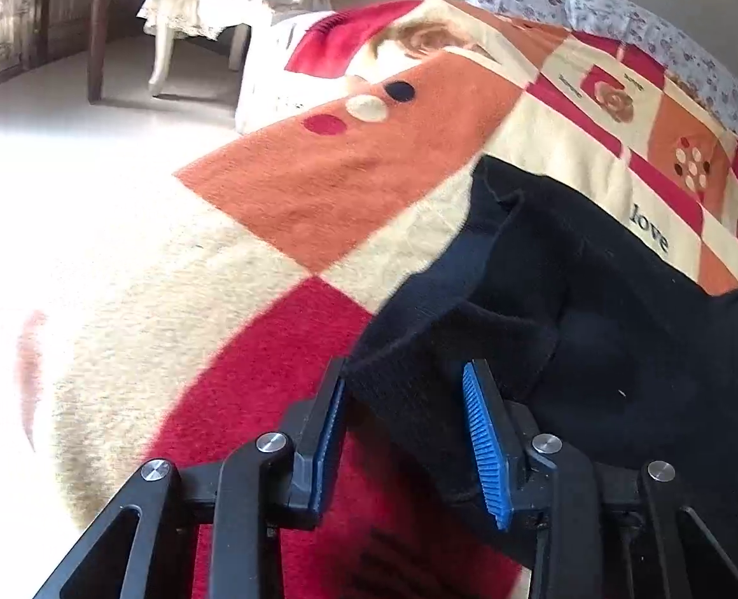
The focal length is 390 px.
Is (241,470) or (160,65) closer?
(241,470)

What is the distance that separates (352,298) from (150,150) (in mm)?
1158

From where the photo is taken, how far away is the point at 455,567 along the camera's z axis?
0.328 ft

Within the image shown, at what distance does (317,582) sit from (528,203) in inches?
8.14

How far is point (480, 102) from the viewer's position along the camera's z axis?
0.313 metres

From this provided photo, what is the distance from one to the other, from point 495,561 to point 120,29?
206.8cm

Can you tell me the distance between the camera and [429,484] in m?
0.116

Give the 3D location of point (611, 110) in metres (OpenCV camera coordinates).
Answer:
(0.459, -0.359, 0.580)

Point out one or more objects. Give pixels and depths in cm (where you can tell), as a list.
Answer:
- black pants (601, 320)
- pale floor (29, 193)
- bed (346, 167): 20.9 cm

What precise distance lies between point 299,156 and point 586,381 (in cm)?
18.3

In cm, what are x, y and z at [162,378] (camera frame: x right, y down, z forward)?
(-6.5, 2.5, 10.9)

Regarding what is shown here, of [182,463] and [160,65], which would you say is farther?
[160,65]

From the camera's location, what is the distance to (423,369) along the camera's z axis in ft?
0.413

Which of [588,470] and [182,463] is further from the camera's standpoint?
[182,463]

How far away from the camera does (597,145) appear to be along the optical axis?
0.322m

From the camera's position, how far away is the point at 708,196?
0.573 m

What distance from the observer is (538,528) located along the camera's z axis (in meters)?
0.062

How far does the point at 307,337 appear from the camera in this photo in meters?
0.136
